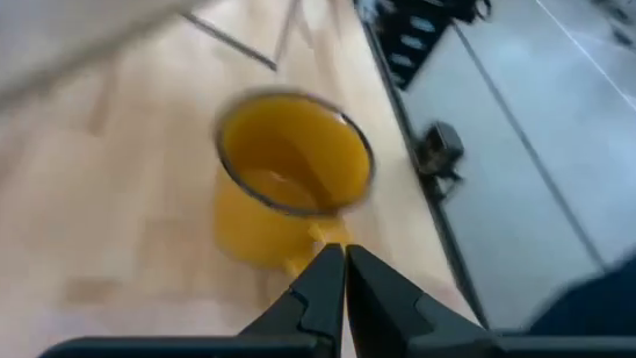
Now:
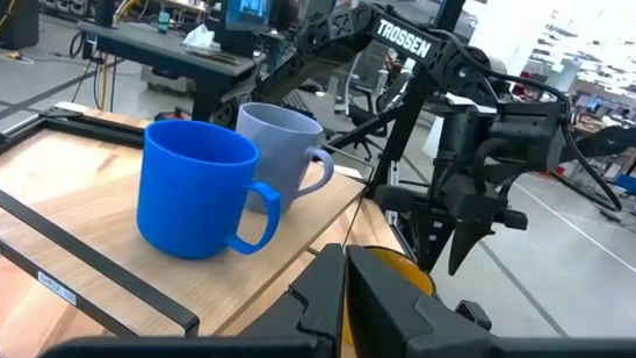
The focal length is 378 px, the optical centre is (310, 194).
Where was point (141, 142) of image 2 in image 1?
out of view
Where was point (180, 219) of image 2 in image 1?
out of view
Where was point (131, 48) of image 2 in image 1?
out of view
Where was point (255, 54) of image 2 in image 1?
out of view
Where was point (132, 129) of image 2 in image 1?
out of view
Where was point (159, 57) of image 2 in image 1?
out of view
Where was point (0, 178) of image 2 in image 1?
out of view
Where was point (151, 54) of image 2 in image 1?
out of view
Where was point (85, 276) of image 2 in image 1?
out of view
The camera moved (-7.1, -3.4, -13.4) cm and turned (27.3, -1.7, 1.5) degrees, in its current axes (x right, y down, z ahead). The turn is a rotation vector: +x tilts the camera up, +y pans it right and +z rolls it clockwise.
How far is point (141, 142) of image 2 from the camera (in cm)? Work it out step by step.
Same point in image 1: out of view, so can't triangulate
Depth ~ 82.0 cm
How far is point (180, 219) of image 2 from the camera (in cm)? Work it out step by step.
Same point in image 1: out of view, so can't triangulate
Depth ~ 28.2 cm
